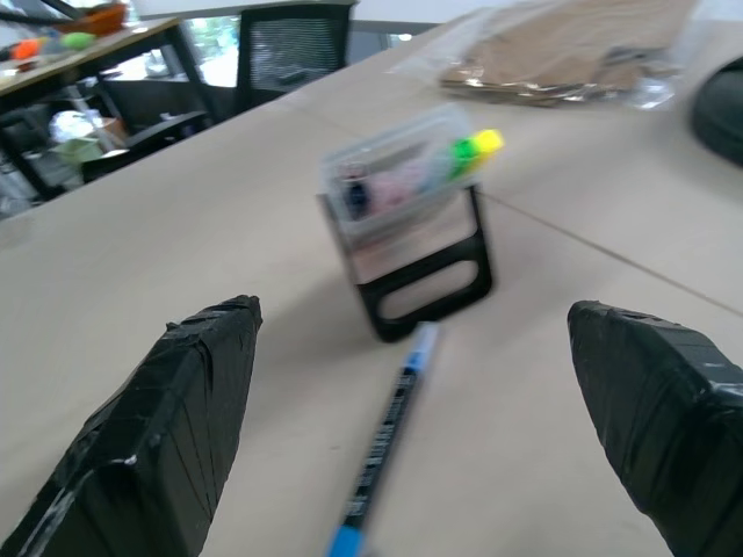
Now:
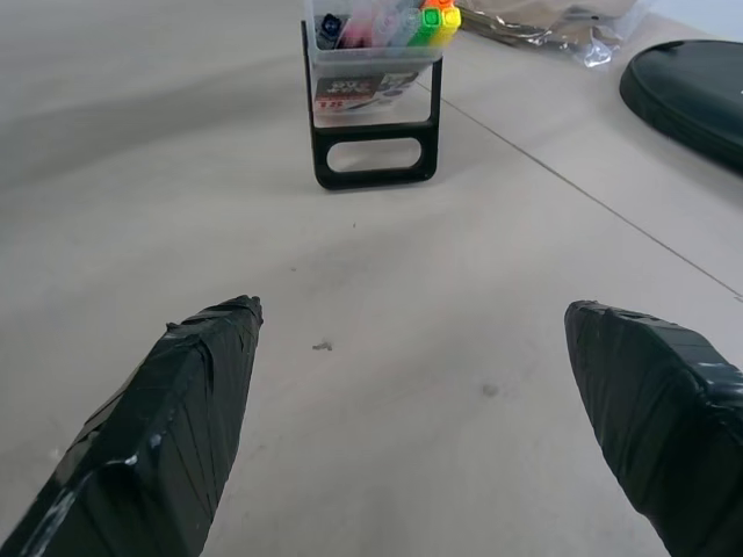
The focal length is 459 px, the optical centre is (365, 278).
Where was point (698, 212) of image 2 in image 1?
out of view
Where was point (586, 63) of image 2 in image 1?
[642, 106]
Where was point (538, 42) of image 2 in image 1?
[580, 98]
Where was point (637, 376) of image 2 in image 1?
on the gripper
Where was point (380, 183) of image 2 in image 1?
[433, 320]
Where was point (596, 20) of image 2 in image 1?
[641, 58]
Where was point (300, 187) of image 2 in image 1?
[352, 339]
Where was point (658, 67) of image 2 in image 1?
[734, 95]
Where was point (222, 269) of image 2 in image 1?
[284, 460]
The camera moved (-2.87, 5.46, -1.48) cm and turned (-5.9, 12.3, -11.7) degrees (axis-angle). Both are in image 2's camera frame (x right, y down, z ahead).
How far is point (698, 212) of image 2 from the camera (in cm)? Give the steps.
In image 1: out of view, so can't triangulate
Depth ≈ 27.3 cm
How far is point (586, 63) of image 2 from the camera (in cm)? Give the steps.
In image 1: (642, 106)
Lens distortion: small
With the camera's turn undone = (642, 106) rotated by (5.9, -12.3, 11.7) degrees = (559, 119)
Disparity in y = 119 - 63 = 56 px
Pixels from centre = 119 - 278 = -159 px
Depth = (focal length * move down - pixels from centre * move ahead) / disparity = (459 * 5.46 - (-159) * (-1.48)) / 56 = (2506.14 - 235.32) / 56 = 2270.82 / 56 = 40.6 cm
